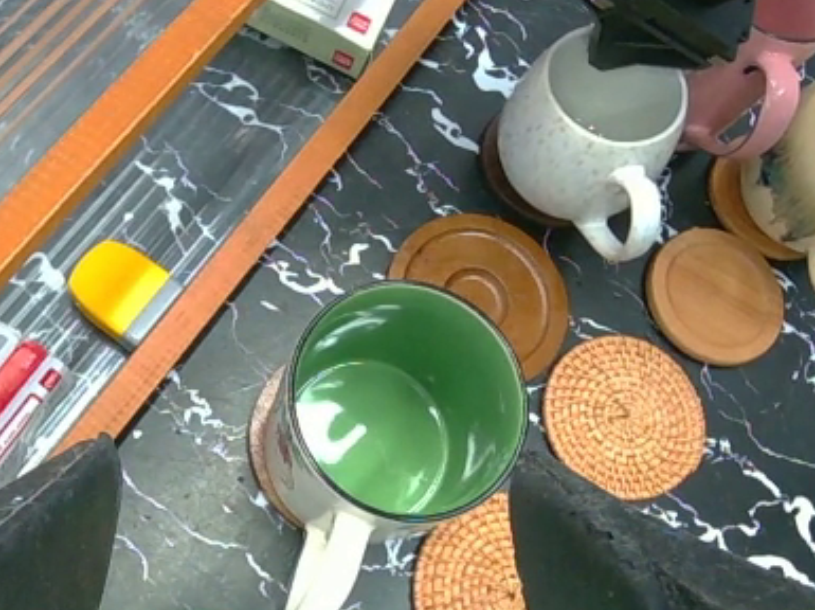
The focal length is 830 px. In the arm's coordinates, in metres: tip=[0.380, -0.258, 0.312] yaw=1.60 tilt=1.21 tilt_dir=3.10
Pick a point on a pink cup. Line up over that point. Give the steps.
Pink cup: pixel (803, 13)
Spot straight below the gripper: (217, 580)
Offset right in the picture ≈ 0.282 m
Offset up in the picture ≈ 0.280 m
Picture right, in the arm's axes = (cos(yaw), sin(yaw)) = (cos(1.60), sin(1.60)) = (-0.029, 1.000)
Picture up, in the arm's axes = (-sin(yaw), cos(yaw)) = (-1.000, -0.029)
Move = offset right * picture right + offset up * picture up = 0.282 * (-0.029, 1.000) + 0.280 * (-1.000, -0.029) = (-0.288, 0.274) m
New position = tip + move = (0.380, -0.258) + (-0.288, 0.274) = (0.092, 0.016) m
Length of the move = sqrt((-0.288)^2 + 0.274^2) = 0.398 m
Lined up before the move (within 0.02 m)? 0.398 >= 0.02, so no
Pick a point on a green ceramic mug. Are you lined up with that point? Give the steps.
Green ceramic mug: pixel (399, 422)
Spot straight below the gripper: (217, 580)
Offset right in the picture ≈ 0.090 m
Offset up in the picture ≈ 0.080 m
Picture right, in the arm's axes = (cos(yaw), sin(yaw)) = (cos(1.60), sin(1.60)) = (-0.029, 1.000)
Picture up, in the arm's axes = (-sin(yaw), cos(yaw)) = (-1.000, -0.029)
Move = offset right * picture right + offset up * picture up = 0.090 * (-0.029, 1.000) + 0.080 * (-1.000, -0.029) = (-0.083, 0.088) m
New position = tip + move = (0.380, -0.258) + (-0.083, 0.088) = (0.297, -0.170) m
Length of the move = sqrt((-0.083)^2 + 0.088^2) = 0.121 m
Lined up (within 0.02 m)? 0.121 >= 0.02, so no
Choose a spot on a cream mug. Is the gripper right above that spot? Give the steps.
Cream mug: pixel (572, 132)
Spot straight below the gripper: (217, 580)
Offset right in the picture ≈ 0.165 m
Offset up in the picture ≈ 0.217 m
Picture right, in the arm's axes = (cos(yaw), sin(yaw)) = (cos(1.60), sin(1.60)) = (-0.029, 1.000)
Picture up, in the arm's axes = (-sin(yaw), cos(yaw)) = (-1.000, -0.029)
Move = offset right * picture right + offset up * picture up = 0.165 * (-0.029, 1.000) + 0.217 * (-1.000, -0.029) = (-0.222, 0.159) m
New position = tip + move = (0.380, -0.258) + (-0.222, 0.159) = (0.158, -0.099) m
Length of the move = sqrt((-0.222)^2 + 0.159^2) = 0.273 m
Lined up (within 0.02 m)? 0.273 >= 0.02, so no
